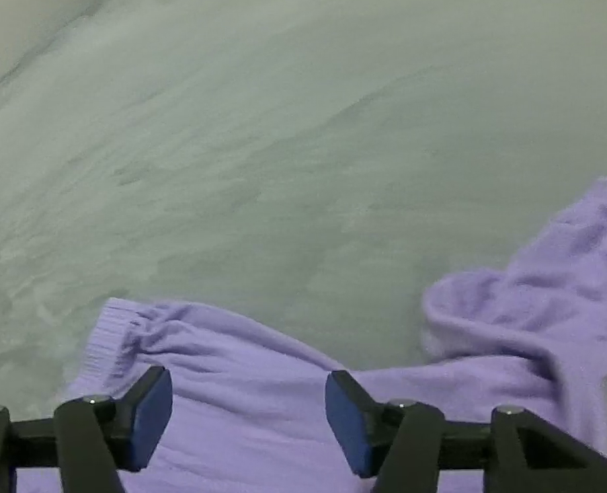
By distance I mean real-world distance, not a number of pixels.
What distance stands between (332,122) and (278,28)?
0.30m

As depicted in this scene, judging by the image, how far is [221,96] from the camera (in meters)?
0.52

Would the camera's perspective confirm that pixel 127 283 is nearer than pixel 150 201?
Yes

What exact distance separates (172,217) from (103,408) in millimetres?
303

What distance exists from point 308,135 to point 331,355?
0.22 m

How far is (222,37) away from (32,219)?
401 mm

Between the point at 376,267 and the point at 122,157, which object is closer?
the point at 376,267

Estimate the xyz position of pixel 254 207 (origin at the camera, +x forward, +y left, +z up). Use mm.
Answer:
(367, 36, 29)

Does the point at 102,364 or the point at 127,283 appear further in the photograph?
the point at 127,283

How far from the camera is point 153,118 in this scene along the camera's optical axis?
1.747ft

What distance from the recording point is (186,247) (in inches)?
13.98

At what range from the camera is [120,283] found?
1.125 ft

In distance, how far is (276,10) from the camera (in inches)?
28.09

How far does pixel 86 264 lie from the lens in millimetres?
371

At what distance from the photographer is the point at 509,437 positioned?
8.2 cm

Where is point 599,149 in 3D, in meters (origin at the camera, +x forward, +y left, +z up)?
(0.324, -0.228, 0.074)

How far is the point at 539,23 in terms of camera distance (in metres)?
0.50

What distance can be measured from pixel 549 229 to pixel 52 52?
43.51 inches

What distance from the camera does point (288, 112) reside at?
46.0 cm

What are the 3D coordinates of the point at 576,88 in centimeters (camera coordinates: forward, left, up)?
(38.7, -25.4, 14.4)

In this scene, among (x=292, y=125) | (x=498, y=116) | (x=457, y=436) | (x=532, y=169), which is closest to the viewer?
(x=457, y=436)

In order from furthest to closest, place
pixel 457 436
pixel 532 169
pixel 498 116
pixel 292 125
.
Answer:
pixel 292 125, pixel 498 116, pixel 532 169, pixel 457 436

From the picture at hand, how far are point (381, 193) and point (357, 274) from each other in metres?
0.07
